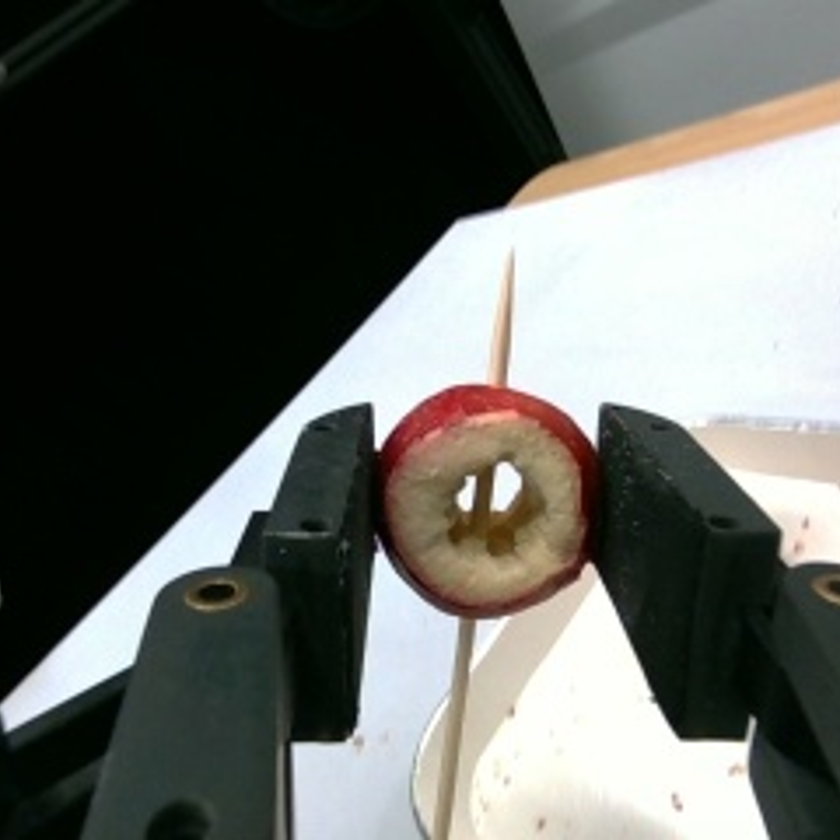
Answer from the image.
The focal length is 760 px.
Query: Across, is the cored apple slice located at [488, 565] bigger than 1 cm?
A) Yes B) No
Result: A
